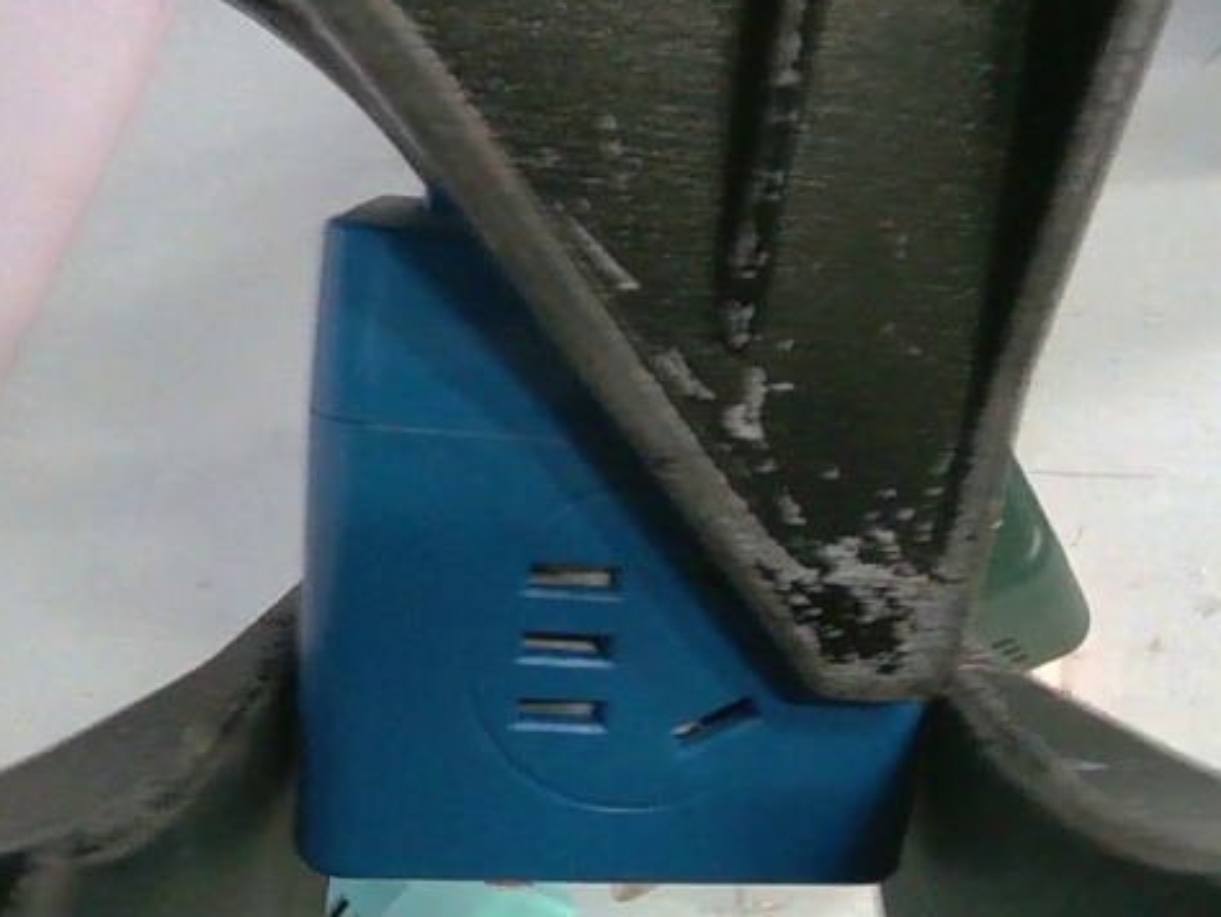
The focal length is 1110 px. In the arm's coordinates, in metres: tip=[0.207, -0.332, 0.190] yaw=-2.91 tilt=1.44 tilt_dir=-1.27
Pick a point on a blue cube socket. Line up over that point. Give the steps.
Blue cube socket: pixel (562, 732)
Where the gripper would land: (964, 843)
Gap right in the picture ≈ 0.016 m (as if seen from straight overhead; perspective puts the point's pixel left of the landing spot)
Gap up in the picture ≈ -0.032 m (as if seen from straight overhead; perspective puts the point's pixel above the landing spot)
Picture right, in the arm's axes = (cos(yaw), sin(yaw)) = (cos(-2.91), sin(-2.91)) = (-0.973, -0.230)
Picture up, in the arm's axes = (-sin(yaw), cos(yaw)) = (0.230, -0.973)
Move = gap right · picture right + gap up · picture up = 0.016 · (-0.973, -0.230) + (-0.032) · (0.230, -0.973) = (-0.023, 0.027) m
New position = tip + move = (0.207, -0.332) + (-0.023, 0.027) = (0.184, -0.305) m
Distance to move = √((-0.023)² + 0.027²) = 0.035 m
Already lined up (within 0.02 m)? 0.035 ≥ 0.02, so no
